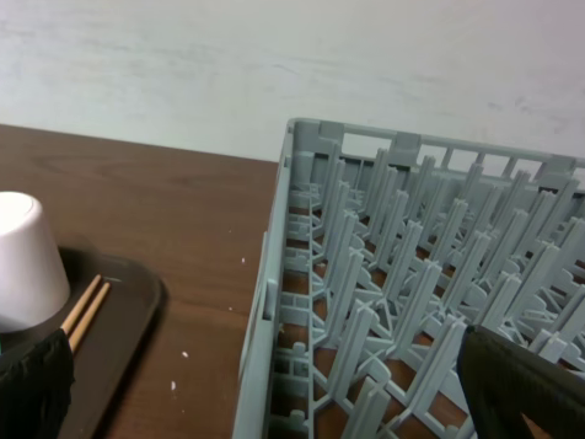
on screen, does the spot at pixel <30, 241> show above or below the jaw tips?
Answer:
above
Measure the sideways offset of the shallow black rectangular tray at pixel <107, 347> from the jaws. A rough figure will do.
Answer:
left by 11 centimetres
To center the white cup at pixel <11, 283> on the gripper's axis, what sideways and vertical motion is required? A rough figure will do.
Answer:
left by 17 centimetres, down by 9 centimetres
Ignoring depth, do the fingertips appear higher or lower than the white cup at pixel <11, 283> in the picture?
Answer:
lower
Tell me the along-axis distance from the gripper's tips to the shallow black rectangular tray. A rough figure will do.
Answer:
approx. 15 centimetres
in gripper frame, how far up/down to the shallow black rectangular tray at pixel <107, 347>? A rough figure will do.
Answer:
down by 14 centimetres
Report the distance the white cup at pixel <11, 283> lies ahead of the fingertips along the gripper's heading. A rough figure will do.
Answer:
approx. 16 centimetres
